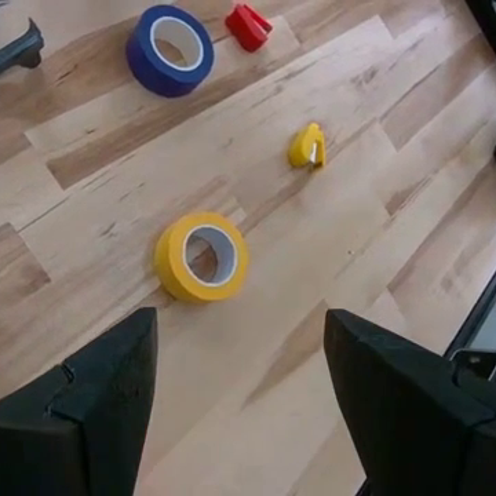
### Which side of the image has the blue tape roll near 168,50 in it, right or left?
left

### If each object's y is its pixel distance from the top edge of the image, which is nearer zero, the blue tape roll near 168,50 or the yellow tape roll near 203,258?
the blue tape roll

